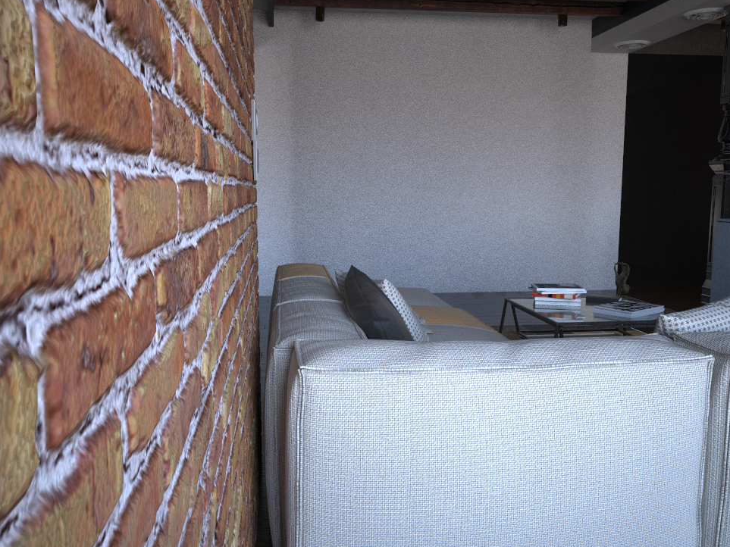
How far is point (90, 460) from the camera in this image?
1.03 feet

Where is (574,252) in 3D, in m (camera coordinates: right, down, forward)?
(2.19, -0.22, 7.02)

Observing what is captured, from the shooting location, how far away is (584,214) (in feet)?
22.9

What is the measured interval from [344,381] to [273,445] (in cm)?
44

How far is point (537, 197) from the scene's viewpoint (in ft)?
22.6

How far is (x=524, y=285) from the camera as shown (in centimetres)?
699

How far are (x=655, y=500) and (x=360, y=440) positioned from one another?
735mm

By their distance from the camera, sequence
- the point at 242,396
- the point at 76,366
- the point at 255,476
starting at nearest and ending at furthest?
the point at 76,366
the point at 242,396
the point at 255,476

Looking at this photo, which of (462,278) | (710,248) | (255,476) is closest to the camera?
(255,476)

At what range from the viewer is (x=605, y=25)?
647 centimetres

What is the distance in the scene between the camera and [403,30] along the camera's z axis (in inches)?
257

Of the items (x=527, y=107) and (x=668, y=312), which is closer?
(x=668, y=312)

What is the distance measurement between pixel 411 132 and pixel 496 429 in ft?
17.7

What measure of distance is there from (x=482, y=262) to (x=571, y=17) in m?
2.55

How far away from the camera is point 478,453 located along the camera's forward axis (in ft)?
5.05

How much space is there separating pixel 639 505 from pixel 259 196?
17.7 feet

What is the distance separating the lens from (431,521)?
1534 mm

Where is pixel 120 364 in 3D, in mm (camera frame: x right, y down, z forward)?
(-137, 51, 376)

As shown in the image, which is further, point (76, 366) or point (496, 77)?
point (496, 77)

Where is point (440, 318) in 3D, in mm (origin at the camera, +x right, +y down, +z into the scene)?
(375, 225, 3357)

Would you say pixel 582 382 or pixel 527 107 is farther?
pixel 527 107

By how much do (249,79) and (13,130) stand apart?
1.87 m

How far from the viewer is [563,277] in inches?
277
